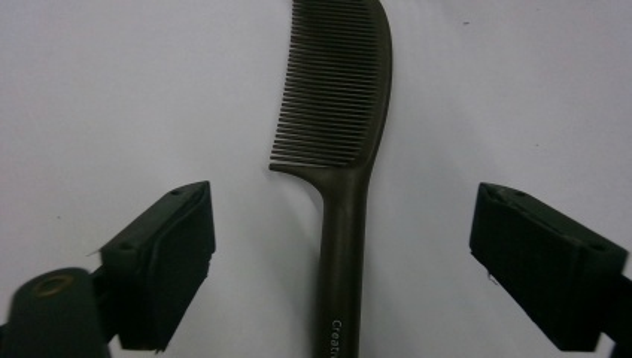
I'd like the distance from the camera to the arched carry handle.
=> Not found.
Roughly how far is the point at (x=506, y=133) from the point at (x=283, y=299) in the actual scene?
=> 13.6 cm.
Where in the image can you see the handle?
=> (x=343, y=252)
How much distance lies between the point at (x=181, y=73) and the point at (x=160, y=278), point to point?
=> 11.7 cm.
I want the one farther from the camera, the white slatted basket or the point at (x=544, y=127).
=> Not in view.
